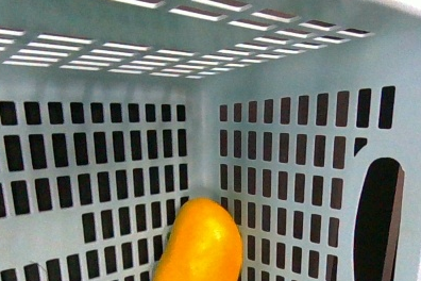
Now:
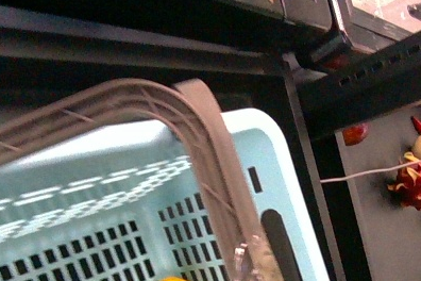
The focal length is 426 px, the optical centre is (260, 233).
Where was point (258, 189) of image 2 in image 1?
[385, 124]
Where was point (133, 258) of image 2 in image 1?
[167, 156]
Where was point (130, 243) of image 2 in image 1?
[169, 134]
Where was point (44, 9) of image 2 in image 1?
out of view
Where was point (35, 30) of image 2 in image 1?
out of view
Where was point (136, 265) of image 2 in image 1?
[168, 167]
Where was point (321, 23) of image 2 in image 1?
out of view
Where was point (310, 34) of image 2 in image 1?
out of view
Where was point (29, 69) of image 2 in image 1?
out of view
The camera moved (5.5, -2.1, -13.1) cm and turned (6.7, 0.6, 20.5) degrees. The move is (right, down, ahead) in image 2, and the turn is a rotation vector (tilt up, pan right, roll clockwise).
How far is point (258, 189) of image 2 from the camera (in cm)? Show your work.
Same point in image 1: (385, 124)
Lens distortion: small
Corrected for the turn = (385, 124) rotated by (-6.7, -0.6, -20.5) degrees = (341, 140)
Parallax in x = 341 − 258 = 83 px
Pixels from centre = 341 − 260 = 81 px
Depth = (focal length × move right − pixels from centre × move ahead) ÷ parallax = (426 × 5.5 − 81 × (-13.1)) ÷ 83 = (2343 − (-1061.1)) ÷ 83 = 3404.1 ÷ 83 = 41.0 cm
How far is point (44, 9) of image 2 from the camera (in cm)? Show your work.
Same point in image 1: out of view, so can't triangulate
Estimated depth ≈ 37.3 cm
